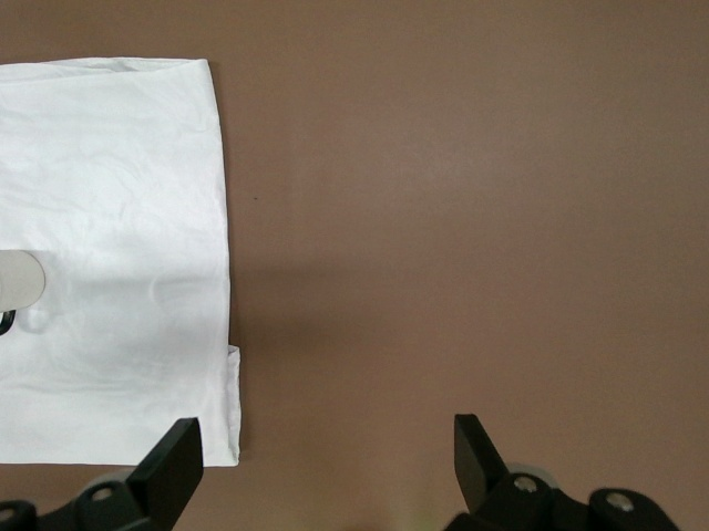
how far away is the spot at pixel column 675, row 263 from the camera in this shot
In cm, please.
Around 61.1 centimetres.

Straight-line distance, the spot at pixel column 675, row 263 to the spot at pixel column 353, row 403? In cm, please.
Around 51.1 centimetres.

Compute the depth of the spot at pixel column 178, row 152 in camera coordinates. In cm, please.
Around 60.7 centimetres.

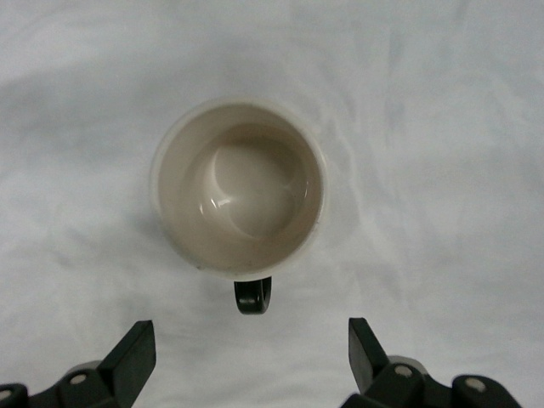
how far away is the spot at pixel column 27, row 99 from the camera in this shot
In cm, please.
Around 24.6 centimetres.

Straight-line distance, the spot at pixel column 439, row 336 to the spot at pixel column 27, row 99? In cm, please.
Around 35.6 centimetres.

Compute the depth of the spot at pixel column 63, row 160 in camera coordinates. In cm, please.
Around 25.1 centimetres.

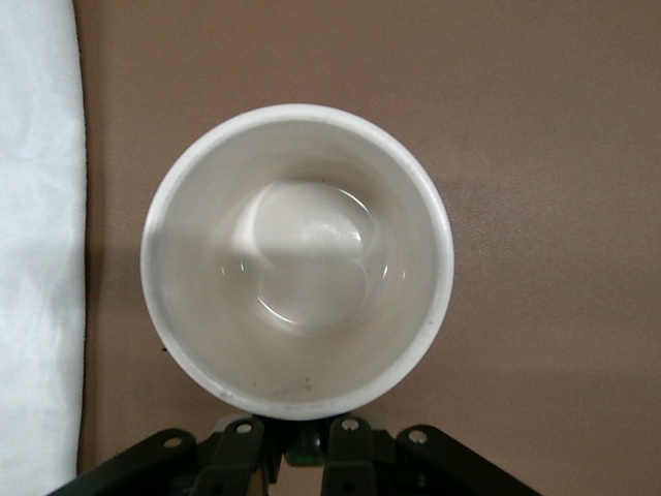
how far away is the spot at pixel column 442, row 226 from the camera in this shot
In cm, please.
Around 12.4 centimetres.

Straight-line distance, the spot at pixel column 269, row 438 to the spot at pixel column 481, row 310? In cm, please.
Around 12.6 centimetres.

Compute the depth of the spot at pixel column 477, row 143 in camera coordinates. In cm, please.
Around 20.2 centimetres.

